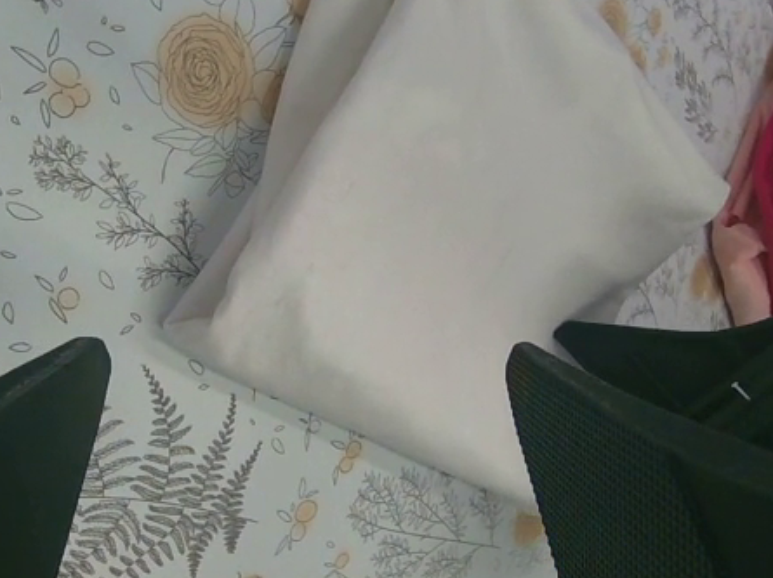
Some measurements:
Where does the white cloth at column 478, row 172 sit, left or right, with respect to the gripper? Right.
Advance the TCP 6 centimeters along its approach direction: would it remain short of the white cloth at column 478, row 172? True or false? True.
